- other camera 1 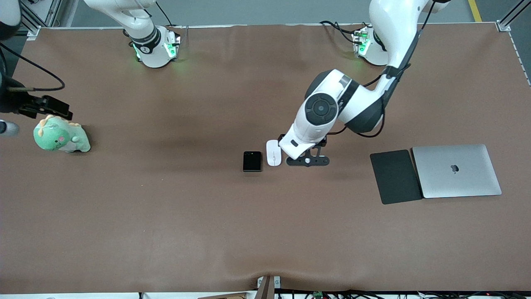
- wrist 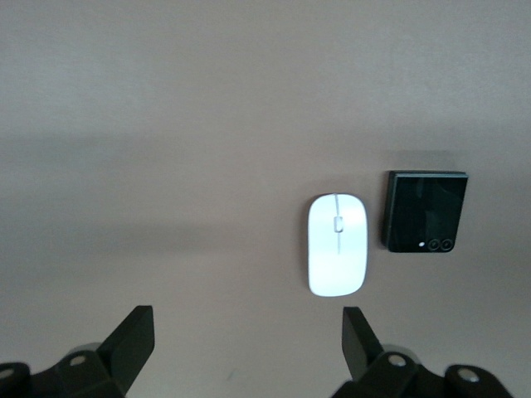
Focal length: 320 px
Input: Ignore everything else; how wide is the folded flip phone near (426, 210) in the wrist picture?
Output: 7.6 centimeters
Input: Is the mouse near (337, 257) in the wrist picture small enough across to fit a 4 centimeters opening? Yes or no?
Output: no
